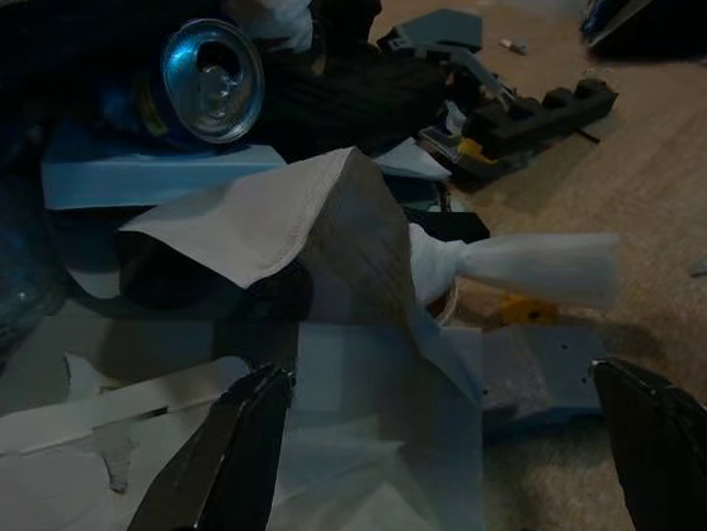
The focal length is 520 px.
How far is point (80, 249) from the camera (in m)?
0.231
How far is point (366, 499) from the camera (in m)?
0.183
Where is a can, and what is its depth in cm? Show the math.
Position in the image: (201, 95)
Endpoints: (141, 135), (255, 48)
Size in pixels = sqrt((255 - 141)^2 + (135 - 48)^2) = 143 px
Real size: about 6.6 cm
Distance from the camera = focal length * real size / size in pixels = 520 * 6.6 / 143 = 24.0 cm
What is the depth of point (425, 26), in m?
0.469
